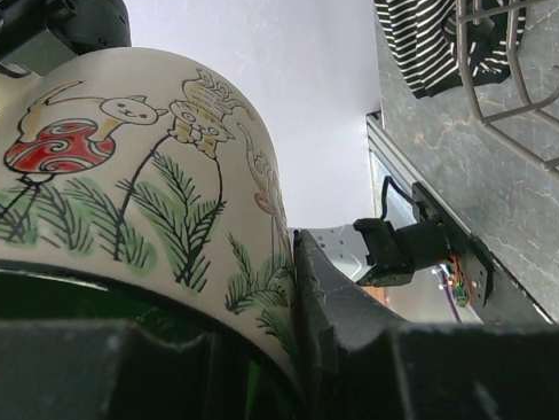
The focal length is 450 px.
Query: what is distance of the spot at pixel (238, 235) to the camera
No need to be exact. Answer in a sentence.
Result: The spot at pixel (238, 235) sits about 10 centimetres away.
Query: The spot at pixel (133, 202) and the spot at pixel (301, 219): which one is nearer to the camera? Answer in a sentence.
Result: The spot at pixel (133, 202) sits closer.
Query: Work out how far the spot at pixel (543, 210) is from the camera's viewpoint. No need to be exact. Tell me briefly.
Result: Approximately 40 centimetres.
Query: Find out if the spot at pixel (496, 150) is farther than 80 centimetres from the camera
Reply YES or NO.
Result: NO.
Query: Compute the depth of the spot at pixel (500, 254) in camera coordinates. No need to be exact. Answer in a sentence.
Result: The spot at pixel (500, 254) sits about 50 centimetres away.
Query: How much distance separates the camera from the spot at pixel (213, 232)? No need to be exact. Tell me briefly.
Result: About 9 centimetres from the camera.
